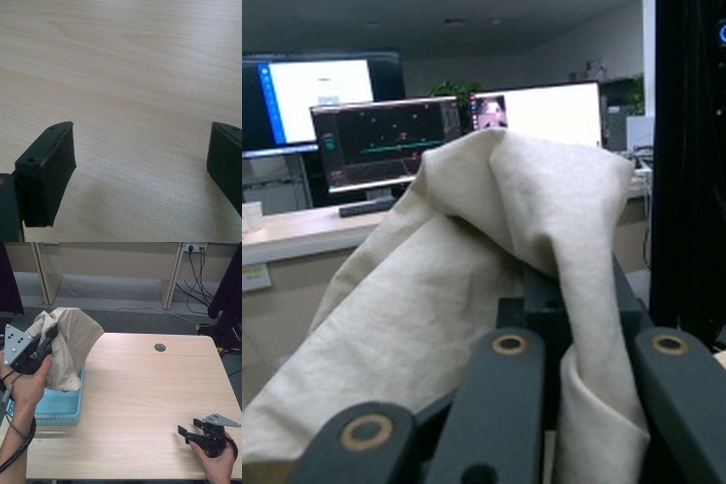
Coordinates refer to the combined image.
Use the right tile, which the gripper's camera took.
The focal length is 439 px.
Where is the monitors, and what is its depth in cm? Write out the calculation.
Pixel: (386, 142)
Edges: (384, 101), (393, 183)
Span in the image = sqrt((393 - 384)**2 + (183 - 101)**2) = 82 px
Actual span ~ 35.3 cm
Distance from the camera = focal length * actual span / span in the image = 439 * 35.3 / 82 = 189.0 cm
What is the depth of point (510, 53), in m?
6.68
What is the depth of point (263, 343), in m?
1.50
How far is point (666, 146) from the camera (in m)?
1.50
